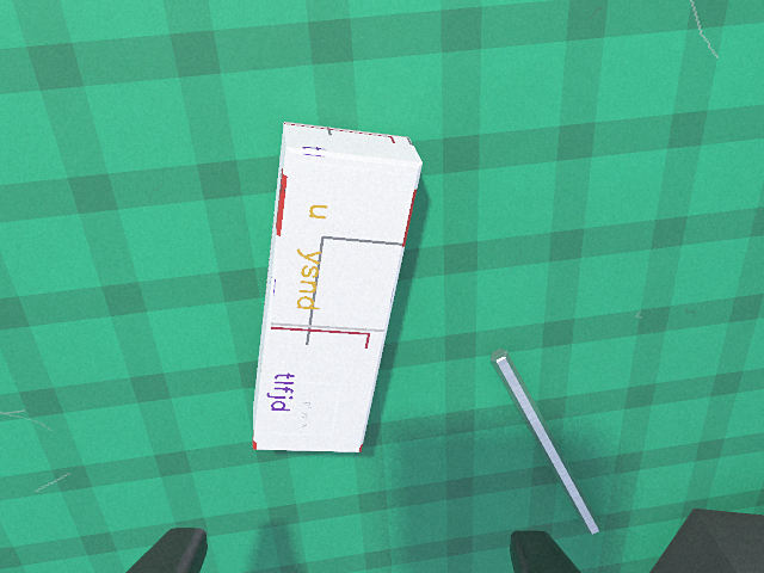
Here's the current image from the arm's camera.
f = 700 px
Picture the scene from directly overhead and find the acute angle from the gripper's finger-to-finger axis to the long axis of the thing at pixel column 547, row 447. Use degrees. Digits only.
63
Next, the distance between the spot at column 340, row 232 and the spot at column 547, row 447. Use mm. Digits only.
93
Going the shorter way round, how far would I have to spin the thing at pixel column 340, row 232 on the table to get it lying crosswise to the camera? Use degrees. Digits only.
80
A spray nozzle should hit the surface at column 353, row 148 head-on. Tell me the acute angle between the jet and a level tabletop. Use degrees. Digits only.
0
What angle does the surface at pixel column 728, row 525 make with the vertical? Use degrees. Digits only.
0
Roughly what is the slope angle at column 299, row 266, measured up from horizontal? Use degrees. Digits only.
0
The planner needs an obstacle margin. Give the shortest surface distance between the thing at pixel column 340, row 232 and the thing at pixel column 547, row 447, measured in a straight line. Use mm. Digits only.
31
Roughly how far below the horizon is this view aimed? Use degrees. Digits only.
58
